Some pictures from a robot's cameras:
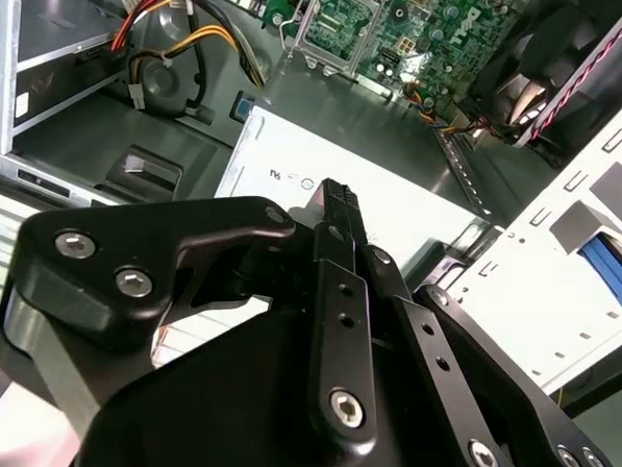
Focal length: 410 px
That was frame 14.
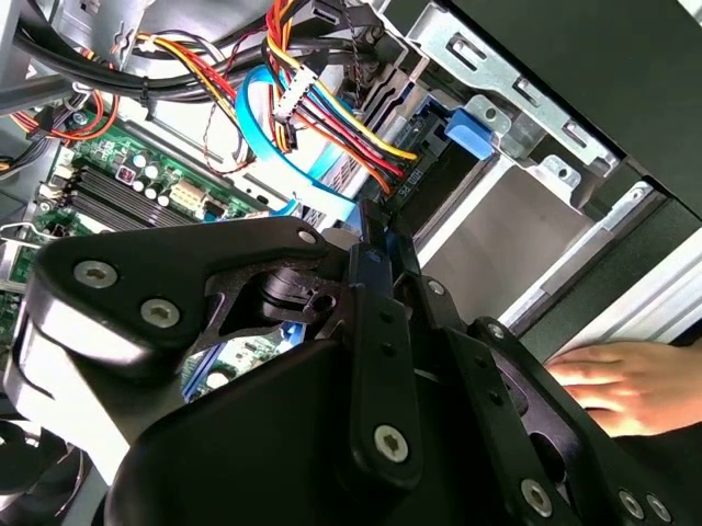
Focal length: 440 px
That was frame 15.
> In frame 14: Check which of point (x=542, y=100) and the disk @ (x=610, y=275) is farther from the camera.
disk @ (x=610, y=275)
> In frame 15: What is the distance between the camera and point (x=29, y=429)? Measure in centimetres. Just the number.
32.5
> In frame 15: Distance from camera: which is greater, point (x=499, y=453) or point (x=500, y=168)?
point (x=500, y=168)
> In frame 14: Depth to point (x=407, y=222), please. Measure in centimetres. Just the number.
22.3
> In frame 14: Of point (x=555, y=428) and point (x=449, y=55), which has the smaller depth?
point (x=555, y=428)
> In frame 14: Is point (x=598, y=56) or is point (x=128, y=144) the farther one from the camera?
point (x=128, y=144)
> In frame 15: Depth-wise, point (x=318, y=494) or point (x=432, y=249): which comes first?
point (x=318, y=494)
